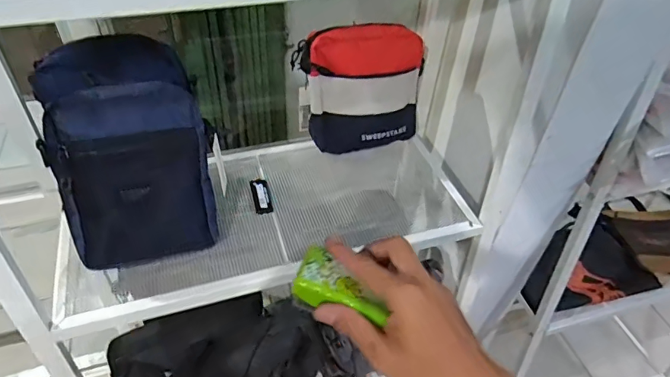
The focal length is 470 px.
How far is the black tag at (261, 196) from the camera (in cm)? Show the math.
Opposite edges: (257, 178), (265, 213)
True span ≈ 5.1 cm
Span in pixels = √((265 - 257)² + (213 - 178)²) = 36 px
Distance from the camera = focal length × true span / span in pixels = 470 × 5.1 / 36 = 66.6 cm
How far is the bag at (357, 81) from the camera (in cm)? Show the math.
Opposite edges: (289, 62), (424, 62)
True span ≈ 19.9 cm
Span in pixels = 424 - 289 = 135 px
Distance from the camera = focal length × true span / span in pixels = 470 × 19.9 / 135 = 69.3 cm
